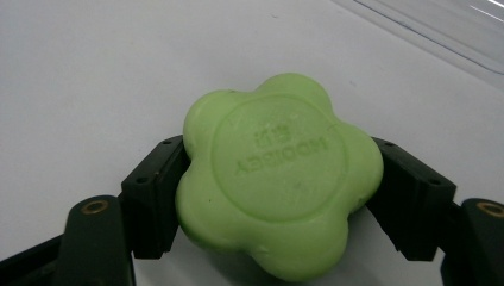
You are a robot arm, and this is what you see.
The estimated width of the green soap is 5.4 cm.
